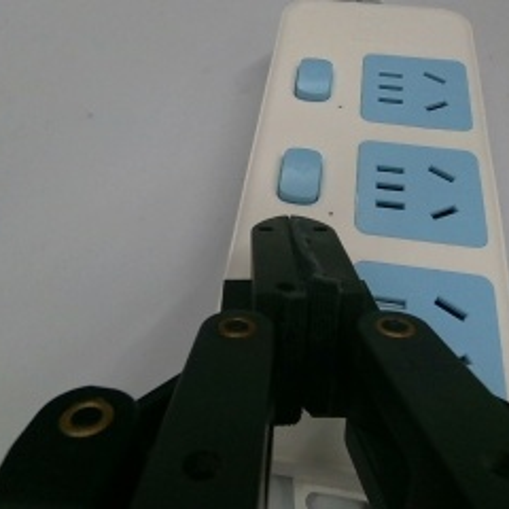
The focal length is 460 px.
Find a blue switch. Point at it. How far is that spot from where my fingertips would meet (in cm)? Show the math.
Where the fingertips would meet: pixel (298, 263), depth ≈ 11.2 cm
Blue switch: pixel (302, 160), depth ≈ 13.2 cm
Ahead = object depth - fingertip depth = 13.2 - 11.2 = 2.0 cm
Right of the fingertips ≈ 0.3 cm
Down from the fingertips ≈ -2.9 cm
Distance = √(ahead² + right² + down²) = √(2.0² + 0.3² + (-2.9)²) = 3.5 cm
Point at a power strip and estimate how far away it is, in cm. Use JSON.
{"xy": [370, 155], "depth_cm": 13.6}
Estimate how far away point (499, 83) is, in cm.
19.7
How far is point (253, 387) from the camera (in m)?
0.06
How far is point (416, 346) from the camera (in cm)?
7.0
